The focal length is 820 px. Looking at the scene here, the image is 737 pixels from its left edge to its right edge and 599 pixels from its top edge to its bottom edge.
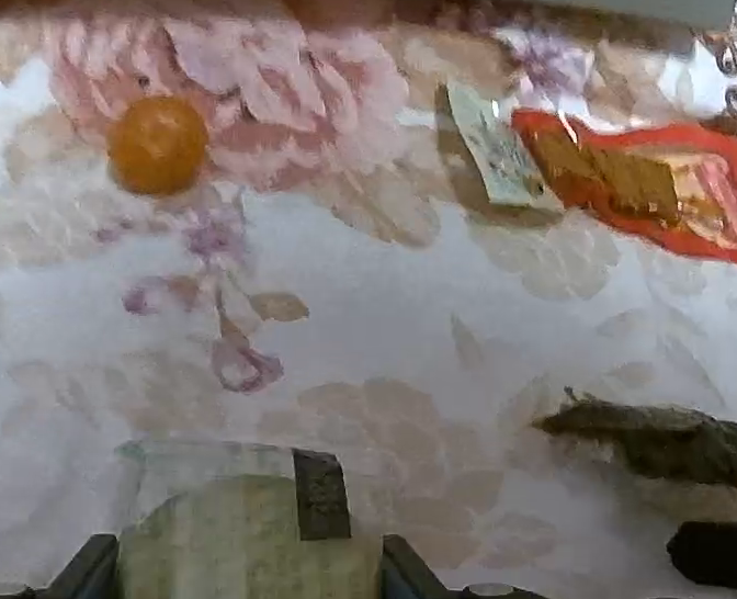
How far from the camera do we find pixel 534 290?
282 mm

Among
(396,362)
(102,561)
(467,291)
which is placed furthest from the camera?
(467,291)

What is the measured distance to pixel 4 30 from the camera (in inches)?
11.86

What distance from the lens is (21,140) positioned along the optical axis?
11.84 inches

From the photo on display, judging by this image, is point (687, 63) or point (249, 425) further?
point (687, 63)

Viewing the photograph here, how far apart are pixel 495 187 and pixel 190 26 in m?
0.138

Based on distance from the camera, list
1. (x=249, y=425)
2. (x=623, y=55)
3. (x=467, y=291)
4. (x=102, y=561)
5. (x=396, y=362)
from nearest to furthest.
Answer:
(x=102, y=561) → (x=249, y=425) → (x=396, y=362) → (x=467, y=291) → (x=623, y=55)

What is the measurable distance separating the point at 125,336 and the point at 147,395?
0.025 metres

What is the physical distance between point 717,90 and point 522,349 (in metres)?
0.201

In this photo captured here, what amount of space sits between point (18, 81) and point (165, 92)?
0.204 ft

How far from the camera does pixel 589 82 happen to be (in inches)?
14.04

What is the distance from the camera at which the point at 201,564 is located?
0.118 m

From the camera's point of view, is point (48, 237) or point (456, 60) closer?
point (48, 237)

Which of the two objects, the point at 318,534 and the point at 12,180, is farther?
the point at 12,180

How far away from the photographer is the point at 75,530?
178mm

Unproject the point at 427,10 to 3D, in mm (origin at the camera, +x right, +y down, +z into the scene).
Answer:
(27, -122, 333)

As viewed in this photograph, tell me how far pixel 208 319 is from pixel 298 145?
0.106 metres

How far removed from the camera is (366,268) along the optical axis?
0.275 meters

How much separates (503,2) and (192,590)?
294mm

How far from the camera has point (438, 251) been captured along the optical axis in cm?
28.9

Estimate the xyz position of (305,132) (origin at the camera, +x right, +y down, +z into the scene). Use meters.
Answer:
(-0.025, -0.068, 0.329)

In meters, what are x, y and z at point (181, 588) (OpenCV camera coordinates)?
(-0.027, 0.043, 0.115)

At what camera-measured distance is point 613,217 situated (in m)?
0.320
